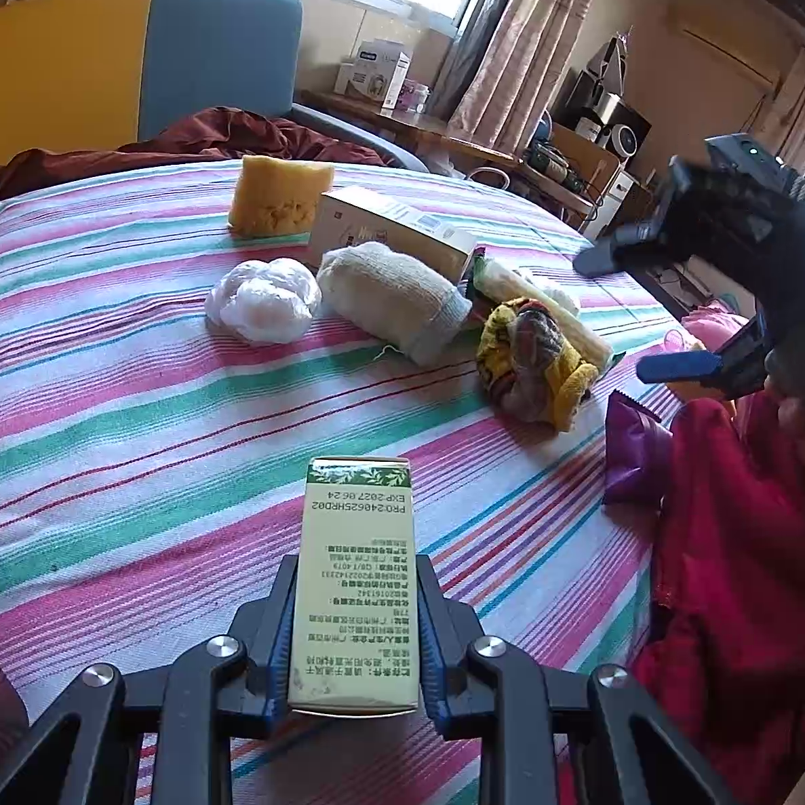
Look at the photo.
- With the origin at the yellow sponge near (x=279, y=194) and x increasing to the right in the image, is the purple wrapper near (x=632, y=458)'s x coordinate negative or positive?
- positive
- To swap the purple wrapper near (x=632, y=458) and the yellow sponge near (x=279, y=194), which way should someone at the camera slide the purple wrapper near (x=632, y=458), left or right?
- left
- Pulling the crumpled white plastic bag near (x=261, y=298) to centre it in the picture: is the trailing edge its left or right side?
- left
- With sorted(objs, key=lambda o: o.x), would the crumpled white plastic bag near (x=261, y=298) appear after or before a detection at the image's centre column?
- before
